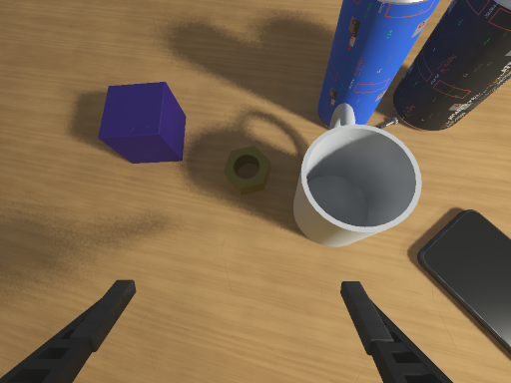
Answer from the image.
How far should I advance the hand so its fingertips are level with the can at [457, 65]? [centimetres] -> About 10.1 cm.
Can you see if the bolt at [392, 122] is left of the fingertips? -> No.
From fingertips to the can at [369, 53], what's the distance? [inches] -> I estimate 6.4 in.
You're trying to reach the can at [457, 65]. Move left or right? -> I'd say right.
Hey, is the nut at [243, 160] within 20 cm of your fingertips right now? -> Yes.
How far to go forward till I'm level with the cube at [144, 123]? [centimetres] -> Looks like 12.2 cm.
